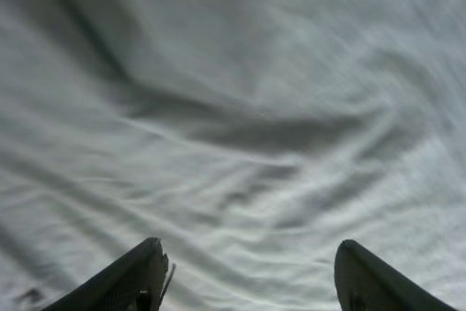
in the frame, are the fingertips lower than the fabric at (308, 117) yes
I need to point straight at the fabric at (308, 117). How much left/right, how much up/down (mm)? right: 29, then up: 22
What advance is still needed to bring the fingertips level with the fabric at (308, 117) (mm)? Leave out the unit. 70
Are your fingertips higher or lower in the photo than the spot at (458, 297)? higher
